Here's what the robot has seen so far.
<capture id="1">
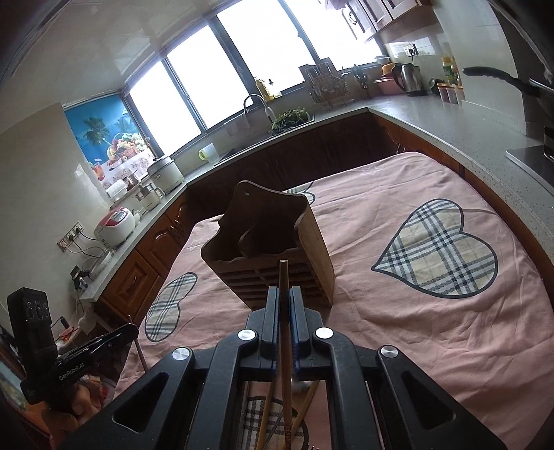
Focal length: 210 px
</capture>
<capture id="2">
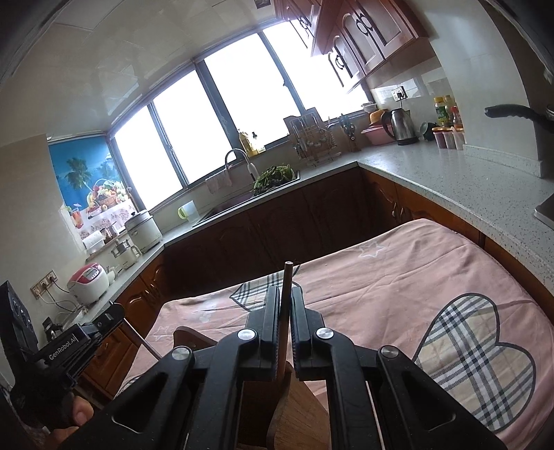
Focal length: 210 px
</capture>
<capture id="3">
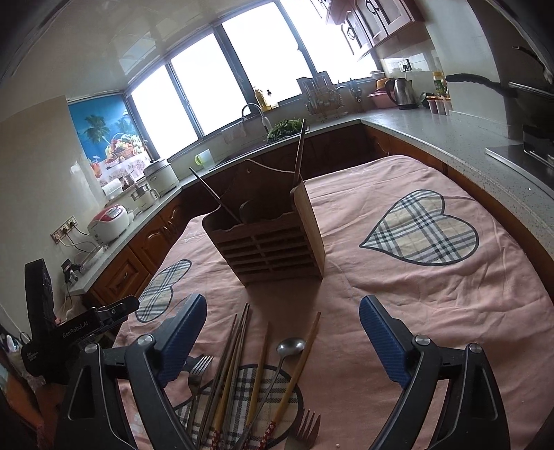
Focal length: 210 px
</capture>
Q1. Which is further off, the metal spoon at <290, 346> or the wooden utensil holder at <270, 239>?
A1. The wooden utensil holder.

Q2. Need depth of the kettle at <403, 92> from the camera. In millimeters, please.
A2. 978 mm.

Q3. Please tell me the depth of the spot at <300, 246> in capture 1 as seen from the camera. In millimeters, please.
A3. 223 mm.

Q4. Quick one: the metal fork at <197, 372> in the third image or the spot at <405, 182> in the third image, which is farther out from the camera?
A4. The spot at <405, 182> in the third image.

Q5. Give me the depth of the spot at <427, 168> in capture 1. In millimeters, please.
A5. 406 mm.

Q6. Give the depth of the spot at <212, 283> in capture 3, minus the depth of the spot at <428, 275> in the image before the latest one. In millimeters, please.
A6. 110 mm.

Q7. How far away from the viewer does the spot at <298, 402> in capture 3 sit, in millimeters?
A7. 172 mm.

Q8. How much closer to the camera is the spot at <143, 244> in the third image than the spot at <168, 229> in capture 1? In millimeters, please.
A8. 177 mm.

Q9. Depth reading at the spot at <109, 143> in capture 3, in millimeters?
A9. 1496 mm.

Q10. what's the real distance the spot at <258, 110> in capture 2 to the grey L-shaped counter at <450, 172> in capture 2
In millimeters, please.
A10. 1707 mm.

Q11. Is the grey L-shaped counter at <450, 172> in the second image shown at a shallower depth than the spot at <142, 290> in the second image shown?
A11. Yes.

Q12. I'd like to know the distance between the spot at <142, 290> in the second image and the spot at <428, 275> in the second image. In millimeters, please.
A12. 1401 mm.

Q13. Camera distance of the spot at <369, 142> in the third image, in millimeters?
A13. 1138 mm.

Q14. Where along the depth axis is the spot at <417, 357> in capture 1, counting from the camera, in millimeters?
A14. 171 mm.

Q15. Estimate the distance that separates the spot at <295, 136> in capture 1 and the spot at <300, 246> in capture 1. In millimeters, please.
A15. 1203 mm.

